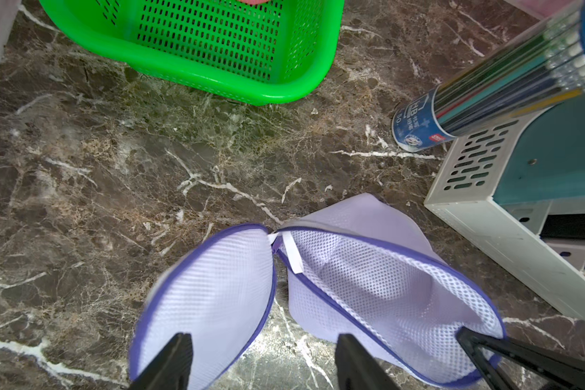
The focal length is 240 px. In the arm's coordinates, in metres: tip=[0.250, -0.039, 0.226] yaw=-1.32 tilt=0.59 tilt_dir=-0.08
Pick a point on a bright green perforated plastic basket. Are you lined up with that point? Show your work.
Bright green perforated plastic basket: pixel (207, 40)
Where the gripper would land: (229, 268)
Gap right in the image ≈ -0.030 m
Gap up in the image ≈ 0.273 m
Image right, in the arm's axes = (cos(yaw), sin(yaw)) = (cos(-1.32), sin(-1.32)) = (0.248, -0.969)
Image up, in the arm's axes = (-sin(yaw), cos(yaw)) = (0.969, 0.248)
Move = gap right × image right + gap up × image up = -0.030 × (0.248, -0.969) + 0.273 × (0.969, 0.248) = (0.257, 0.097) m
Goal = tip + move = (0.250, -0.039) + (0.257, 0.097) = (0.507, 0.058) m
Length of the move = √(0.257² + 0.097²) = 0.275 m
Lined up (within 0.02 m)? 0.275 ≥ 0.02, so no
